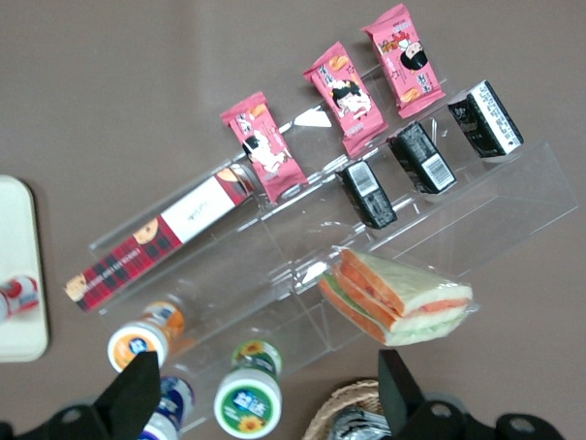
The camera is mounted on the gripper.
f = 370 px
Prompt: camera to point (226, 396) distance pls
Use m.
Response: 0.302 metres

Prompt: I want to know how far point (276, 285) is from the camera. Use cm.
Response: 52.4 centimetres

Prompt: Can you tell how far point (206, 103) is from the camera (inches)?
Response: 20.0 inches

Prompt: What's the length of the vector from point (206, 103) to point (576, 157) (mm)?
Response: 512 millimetres

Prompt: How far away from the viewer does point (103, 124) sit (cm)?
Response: 51.5 centimetres

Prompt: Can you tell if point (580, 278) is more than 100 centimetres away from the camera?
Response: no

